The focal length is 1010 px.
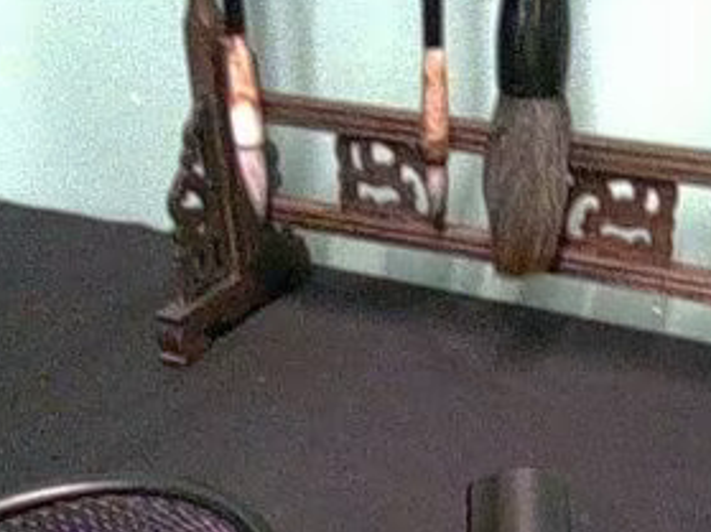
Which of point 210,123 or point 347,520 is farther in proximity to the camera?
point 210,123

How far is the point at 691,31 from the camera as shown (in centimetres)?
38.4

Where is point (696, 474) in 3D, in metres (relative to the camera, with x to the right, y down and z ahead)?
(0.123, 0.075, 0.346)

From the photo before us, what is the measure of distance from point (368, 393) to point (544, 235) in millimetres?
103

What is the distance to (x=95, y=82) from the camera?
0.564 metres

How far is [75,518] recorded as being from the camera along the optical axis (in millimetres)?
218

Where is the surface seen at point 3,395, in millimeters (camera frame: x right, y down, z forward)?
(-144, 55, 432)

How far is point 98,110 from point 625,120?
11.61 inches

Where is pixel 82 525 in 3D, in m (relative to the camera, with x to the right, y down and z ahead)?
(-0.058, 0.056, 0.219)

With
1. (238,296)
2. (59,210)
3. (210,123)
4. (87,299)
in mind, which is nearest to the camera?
(210,123)

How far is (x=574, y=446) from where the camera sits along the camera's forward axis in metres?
0.367

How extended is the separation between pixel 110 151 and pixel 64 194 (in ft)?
0.172

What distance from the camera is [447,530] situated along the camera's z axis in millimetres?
332

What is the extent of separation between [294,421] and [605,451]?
123 mm

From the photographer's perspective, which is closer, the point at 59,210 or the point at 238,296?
the point at 238,296

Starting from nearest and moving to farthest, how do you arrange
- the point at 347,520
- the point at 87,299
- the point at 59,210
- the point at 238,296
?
the point at 347,520 → the point at 238,296 → the point at 87,299 → the point at 59,210

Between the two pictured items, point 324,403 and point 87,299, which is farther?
point 87,299

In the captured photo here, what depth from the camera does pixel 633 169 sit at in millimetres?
358

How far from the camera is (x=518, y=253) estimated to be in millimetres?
365

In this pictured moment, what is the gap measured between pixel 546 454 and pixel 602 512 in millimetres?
39

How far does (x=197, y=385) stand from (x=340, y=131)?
0.398 ft

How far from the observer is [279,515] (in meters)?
0.348

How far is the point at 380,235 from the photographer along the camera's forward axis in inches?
16.60
